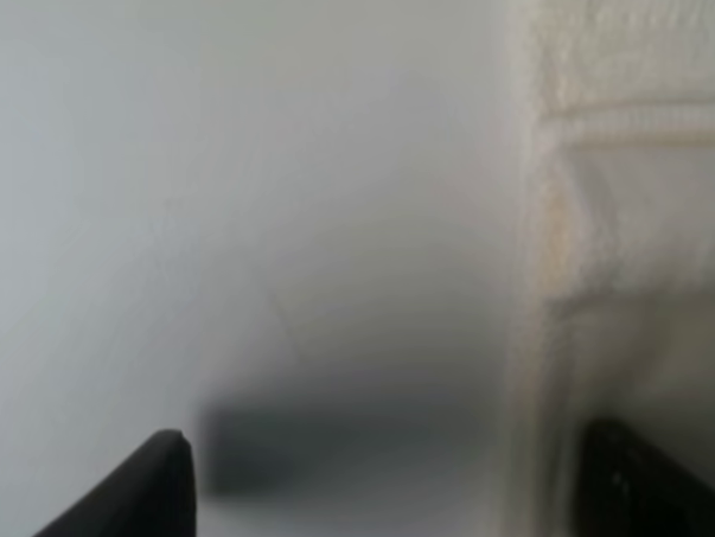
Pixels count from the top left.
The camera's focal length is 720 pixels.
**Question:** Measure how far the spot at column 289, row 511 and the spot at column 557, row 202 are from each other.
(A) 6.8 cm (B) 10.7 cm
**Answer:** A

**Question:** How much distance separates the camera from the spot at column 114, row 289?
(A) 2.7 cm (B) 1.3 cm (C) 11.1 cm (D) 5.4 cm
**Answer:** C

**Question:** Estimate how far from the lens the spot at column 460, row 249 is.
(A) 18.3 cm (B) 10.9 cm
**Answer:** B

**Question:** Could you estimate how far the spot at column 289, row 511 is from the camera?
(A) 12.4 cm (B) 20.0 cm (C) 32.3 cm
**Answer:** A

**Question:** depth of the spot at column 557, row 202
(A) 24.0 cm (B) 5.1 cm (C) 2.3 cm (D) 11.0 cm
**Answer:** D

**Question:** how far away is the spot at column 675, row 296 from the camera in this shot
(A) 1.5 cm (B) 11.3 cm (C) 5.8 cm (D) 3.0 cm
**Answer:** B

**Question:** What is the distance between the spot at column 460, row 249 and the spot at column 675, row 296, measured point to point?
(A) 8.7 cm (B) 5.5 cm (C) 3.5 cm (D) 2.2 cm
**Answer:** C

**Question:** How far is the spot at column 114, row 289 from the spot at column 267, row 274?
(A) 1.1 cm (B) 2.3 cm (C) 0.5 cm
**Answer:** B

